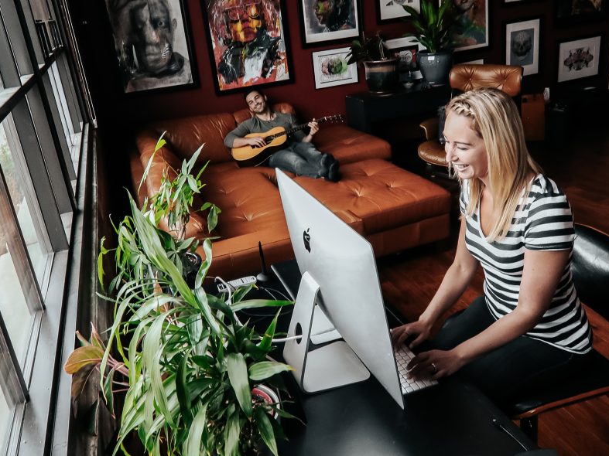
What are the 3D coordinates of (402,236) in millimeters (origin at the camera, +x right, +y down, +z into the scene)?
(615, 56, 3652)

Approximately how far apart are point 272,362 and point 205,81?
14.4ft

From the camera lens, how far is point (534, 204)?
1518 mm

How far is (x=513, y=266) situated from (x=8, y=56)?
169 cm

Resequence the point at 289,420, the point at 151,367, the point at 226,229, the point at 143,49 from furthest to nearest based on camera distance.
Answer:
1. the point at 143,49
2. the point at 226,229
3. the point at 289,420
4. the point at 151,367

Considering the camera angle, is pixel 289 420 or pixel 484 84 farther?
pixel 484 84

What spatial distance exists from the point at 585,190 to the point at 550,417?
8.89 feet

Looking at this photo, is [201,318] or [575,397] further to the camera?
[575,397]

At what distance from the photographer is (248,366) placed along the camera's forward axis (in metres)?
1.08

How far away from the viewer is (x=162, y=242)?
4.73 feet

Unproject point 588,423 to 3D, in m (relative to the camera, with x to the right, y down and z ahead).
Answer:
(1.13, 0.78, 2.29)

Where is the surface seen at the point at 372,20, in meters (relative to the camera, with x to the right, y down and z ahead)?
(0.64, -1.94, 5.41)

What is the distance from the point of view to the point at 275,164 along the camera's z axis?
460cm

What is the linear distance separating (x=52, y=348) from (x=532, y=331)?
1349 millimetres

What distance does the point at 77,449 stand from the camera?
4.15ft

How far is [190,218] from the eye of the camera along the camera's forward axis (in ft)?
9.77

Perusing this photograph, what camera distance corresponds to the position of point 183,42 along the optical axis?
4.88m

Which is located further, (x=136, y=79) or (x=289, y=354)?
(x=136, y=79)

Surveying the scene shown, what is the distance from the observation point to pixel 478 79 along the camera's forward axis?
514 centimetres

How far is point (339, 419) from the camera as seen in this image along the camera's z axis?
134 centimetres

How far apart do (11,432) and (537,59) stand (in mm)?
6125

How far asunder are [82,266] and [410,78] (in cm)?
419

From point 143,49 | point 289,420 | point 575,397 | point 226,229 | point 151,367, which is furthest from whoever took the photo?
point 143,49
